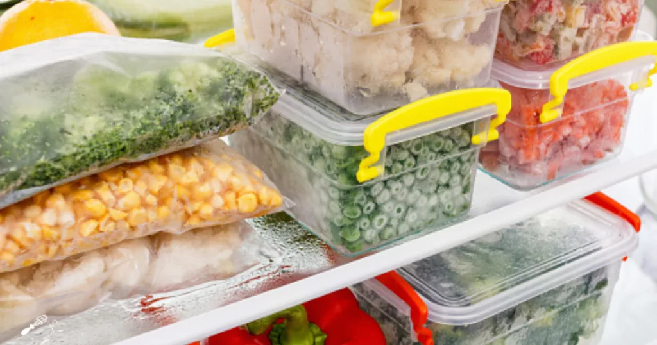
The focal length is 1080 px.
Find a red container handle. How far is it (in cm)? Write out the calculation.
Pixel: (411, 302)
Edge pixels: (389, 271), (433, 344)
Apparent size = sqrt((433 - 389)**2 + (344 - 271)**2) = 85 px
Real size ~ 5.3 cm
Distance = focal length * real size / apparent size = 1080 * 5.3 / 85 = 67.3 cm
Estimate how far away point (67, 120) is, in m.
0.53
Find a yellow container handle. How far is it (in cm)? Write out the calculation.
Pixel: (430, 114)
Edge pixels: (364, 144), (509, 92)
Apparent size = sqrt((509 - 364)**2 + (144 - 92)**2) = 154 px
Real size ~ 8.5 cm
Distance = focal length * real size / apparent size = 1080 * 8.5 / 154 = 59.6 cm
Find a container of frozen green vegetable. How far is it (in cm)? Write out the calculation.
Pixel: (519, 280)
Edge pixels: (379, 321), (635, 246)
Apparent size = sqrt((635 - 379)**2 + (321 - 246)**2) = 267 px
Real size ~ 18.0 cm
Distance = focal length * real size / apparent size = 1080 * 18.0 / 267 = 72.8 cm
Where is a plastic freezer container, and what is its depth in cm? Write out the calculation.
Pixel: (374, 162)
Edge pixels: (238, 151), (496, 136)
Apparent size = sqrt((496 - 238)**2 + (151 - 136)**2) = 258 px
Real size ~ 14.8 cm
Distance = focal length * real size / apparent size = 1080 * 14.8 / 258 = 62.0 cm
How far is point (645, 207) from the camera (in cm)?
95.7
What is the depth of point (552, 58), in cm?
66.2
